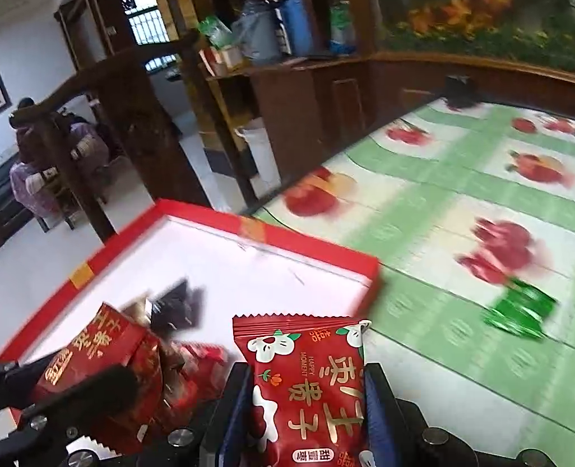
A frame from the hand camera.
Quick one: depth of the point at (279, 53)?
1595 millimeters
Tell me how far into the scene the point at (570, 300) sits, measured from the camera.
189 millimeters
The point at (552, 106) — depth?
869 millimeters
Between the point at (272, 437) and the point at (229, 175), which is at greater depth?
the point at (229, 175)
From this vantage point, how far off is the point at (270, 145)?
1830 millimeters
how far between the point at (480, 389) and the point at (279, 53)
1760 millimeters
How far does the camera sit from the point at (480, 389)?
165 millimeters
